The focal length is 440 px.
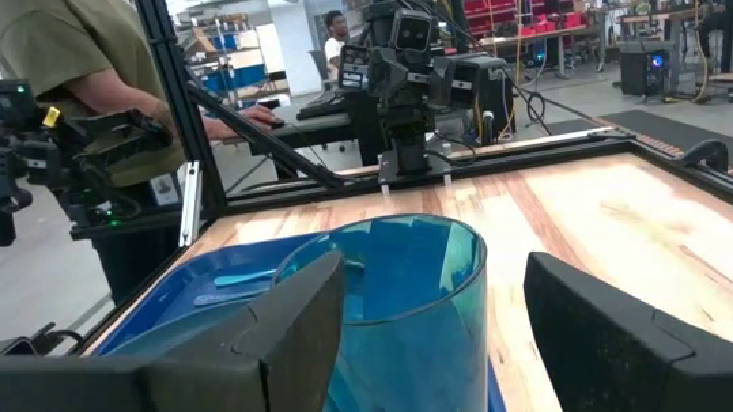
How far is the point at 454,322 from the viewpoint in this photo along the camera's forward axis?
0.146 meters

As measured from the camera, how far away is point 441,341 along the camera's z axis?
14.6cm

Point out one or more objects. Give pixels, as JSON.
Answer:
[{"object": "cup", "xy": [390, 317]}]

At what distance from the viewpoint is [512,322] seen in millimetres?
383

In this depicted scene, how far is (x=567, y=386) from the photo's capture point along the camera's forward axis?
8.3 centimetres

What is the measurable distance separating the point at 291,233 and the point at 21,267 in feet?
11.422

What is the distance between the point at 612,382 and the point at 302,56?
5064 mm

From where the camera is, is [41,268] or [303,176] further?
[41,268]

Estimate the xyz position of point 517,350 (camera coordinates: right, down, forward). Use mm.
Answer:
(122, 116, 350)

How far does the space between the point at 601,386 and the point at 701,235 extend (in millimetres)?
488

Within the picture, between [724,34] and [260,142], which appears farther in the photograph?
[724,34]

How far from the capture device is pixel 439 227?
0.196m

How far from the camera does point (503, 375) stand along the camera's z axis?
1.078 feet

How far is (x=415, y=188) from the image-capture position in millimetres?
765

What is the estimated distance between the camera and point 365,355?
0.467 ft

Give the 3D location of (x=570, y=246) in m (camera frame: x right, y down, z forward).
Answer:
(0.227, 0.046, 0.480)

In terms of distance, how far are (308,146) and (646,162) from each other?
0.849 meters

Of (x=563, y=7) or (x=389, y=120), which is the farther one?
(x=563, y=7)
